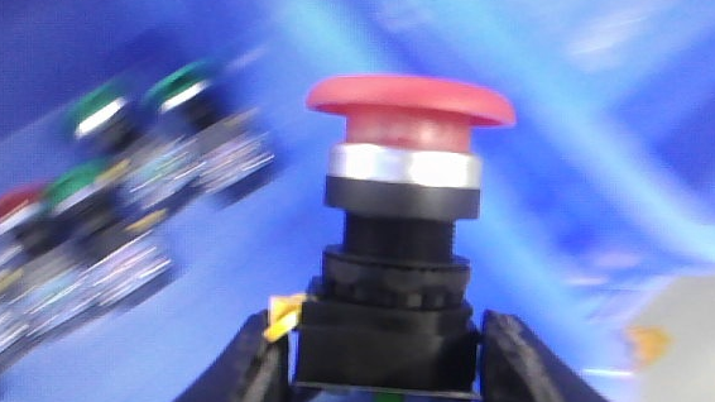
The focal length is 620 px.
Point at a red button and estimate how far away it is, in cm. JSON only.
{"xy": [409, 111], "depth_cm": 10.4}
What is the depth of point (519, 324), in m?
0.112
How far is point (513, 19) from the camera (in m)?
0.459
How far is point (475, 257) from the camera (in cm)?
22.2
